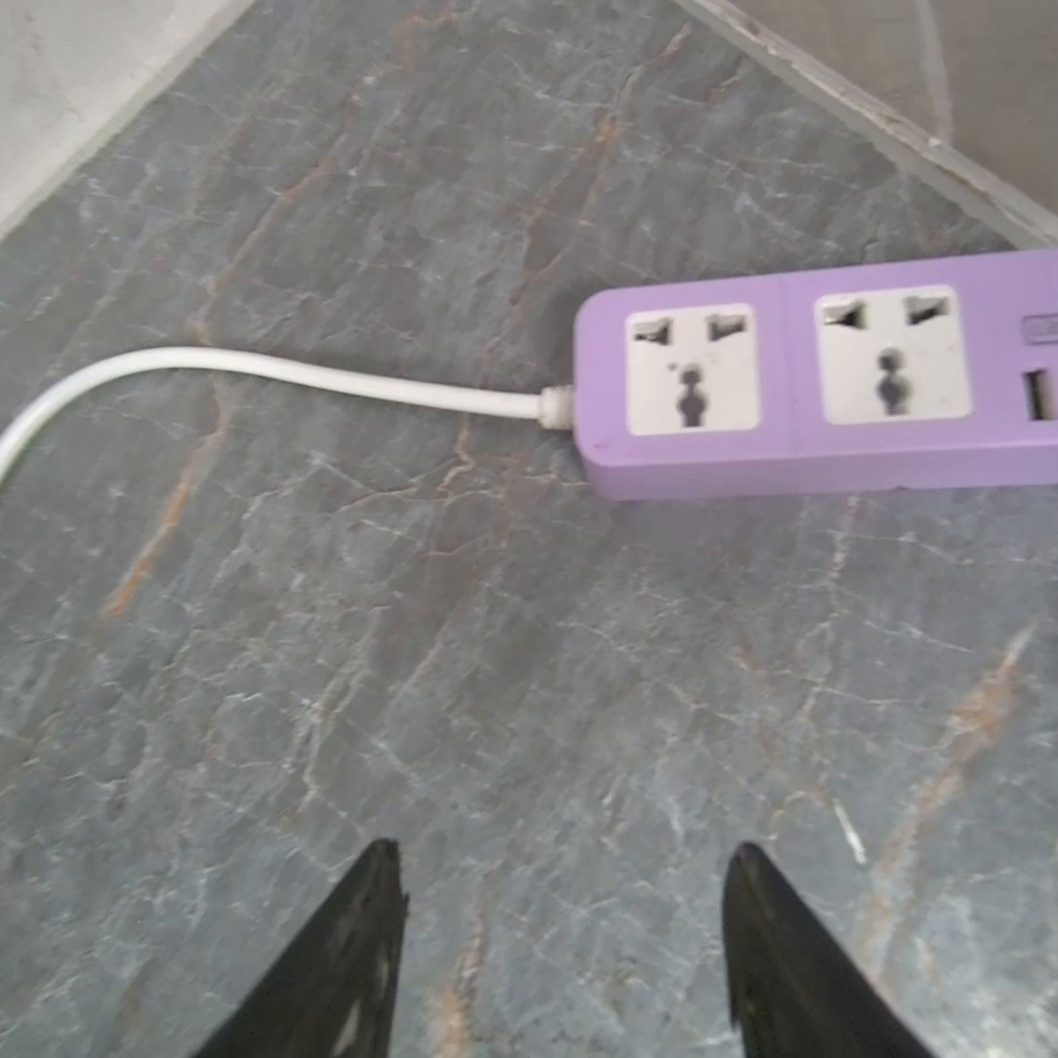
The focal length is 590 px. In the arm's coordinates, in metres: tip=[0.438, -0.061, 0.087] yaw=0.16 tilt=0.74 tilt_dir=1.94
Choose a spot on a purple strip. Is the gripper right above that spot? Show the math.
Purple strip: pixel (920, 367)
Spot straight below the gripper: (609, 787)
Error right in the picture ≈ 0.085 m
Error up in the picture ≈ 0.100 m
Picture right, in the arm's axes = (cos(yaw), sin(yaw)) = (cos(0.16), sin(0.16)) = (0.987, 0.159)
Picture up, in the arm's axes = (-sin(yaw), cos(yaw)) = (-0.159, 0.987)
Move = error right × picture right + error up × picture up = 0.085 × (0.987, 0.159) + 0.100 × (-0.159, 0.987) = (0.068, 0.112) m
Goal = tip + move = (0.438, -0.061) + (0.068, 0.112) = (0.506, 0.051) m
Distance to move = √(0.068² + 0.112²) = 0.131 m
Lined up (within 0.02 m)? 0.131 ≥ 0.02, so no
